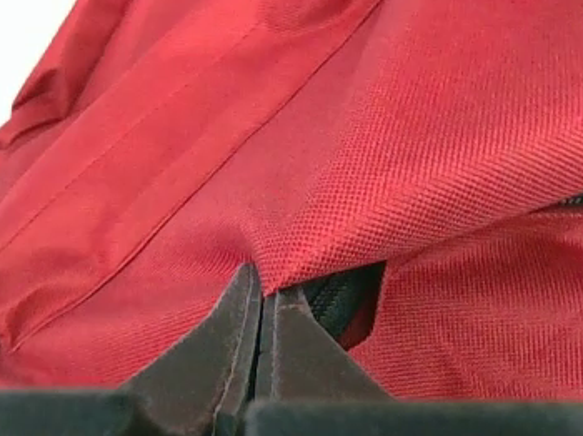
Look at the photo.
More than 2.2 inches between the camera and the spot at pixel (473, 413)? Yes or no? No
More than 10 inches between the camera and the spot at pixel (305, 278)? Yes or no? No
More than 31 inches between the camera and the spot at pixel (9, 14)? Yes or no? No
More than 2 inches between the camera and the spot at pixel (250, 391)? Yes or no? Yes
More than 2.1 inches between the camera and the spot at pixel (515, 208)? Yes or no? Yes
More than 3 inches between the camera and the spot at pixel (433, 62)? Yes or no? Yes
